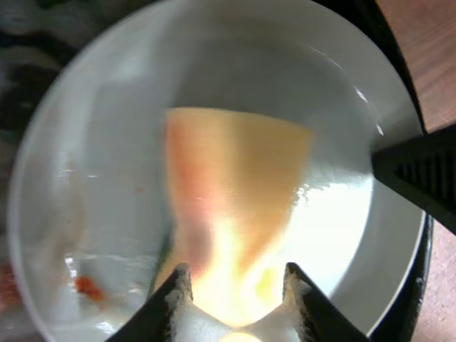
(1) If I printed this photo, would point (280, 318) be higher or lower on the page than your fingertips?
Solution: lower
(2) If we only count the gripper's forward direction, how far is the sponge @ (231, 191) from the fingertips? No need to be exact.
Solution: 2 inches
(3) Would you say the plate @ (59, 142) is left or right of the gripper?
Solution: left
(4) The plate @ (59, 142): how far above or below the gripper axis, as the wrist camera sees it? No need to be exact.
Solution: 1 inch up
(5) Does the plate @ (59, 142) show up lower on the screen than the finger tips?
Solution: no
